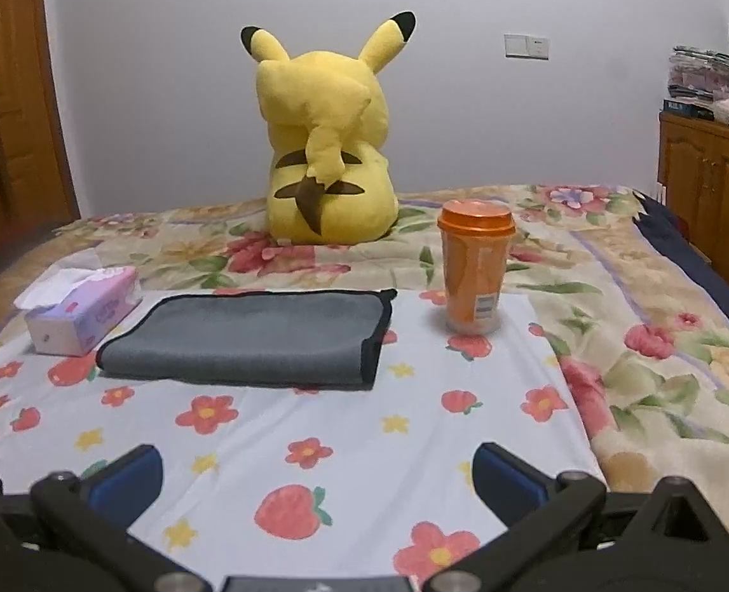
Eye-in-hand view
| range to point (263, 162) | 1.81 m |
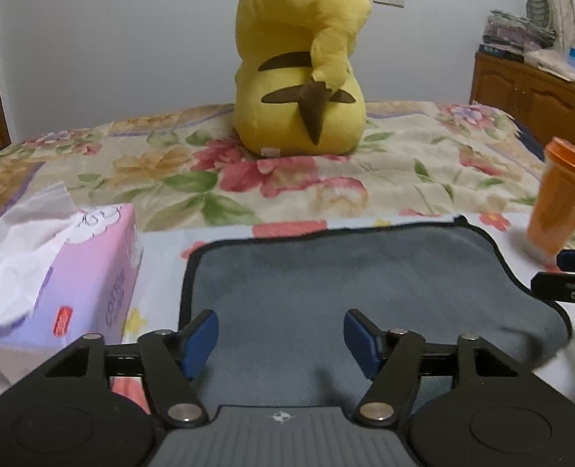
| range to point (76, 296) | 0.16 m |
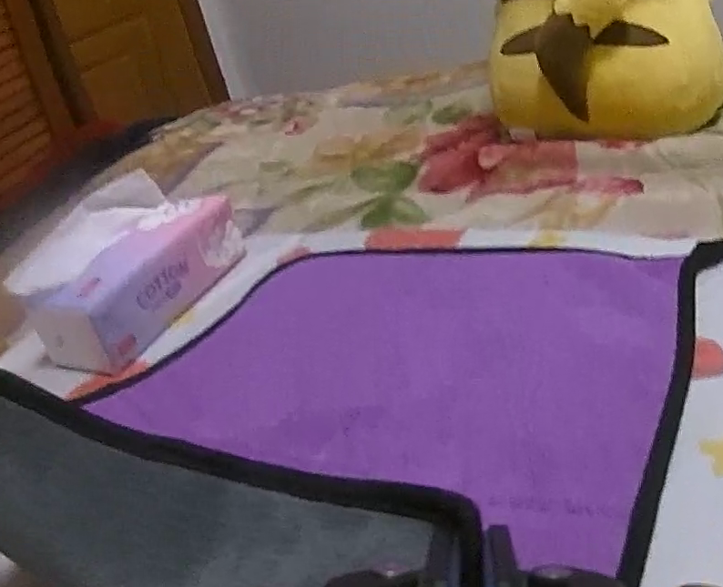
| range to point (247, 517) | 0.17 m |
